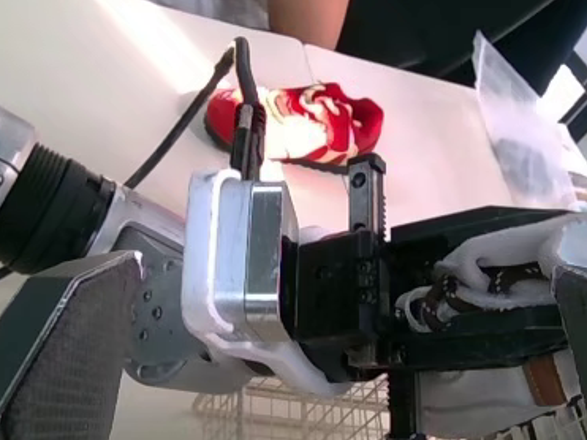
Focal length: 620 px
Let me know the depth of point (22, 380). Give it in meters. 0.063 m.
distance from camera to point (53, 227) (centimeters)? 26.2 cm.
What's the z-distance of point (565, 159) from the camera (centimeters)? 71.8 cm.
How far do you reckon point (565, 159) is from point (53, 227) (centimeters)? 62.3 cm.
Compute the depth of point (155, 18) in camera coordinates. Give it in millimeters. 662 mm.
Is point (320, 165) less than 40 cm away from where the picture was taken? No.
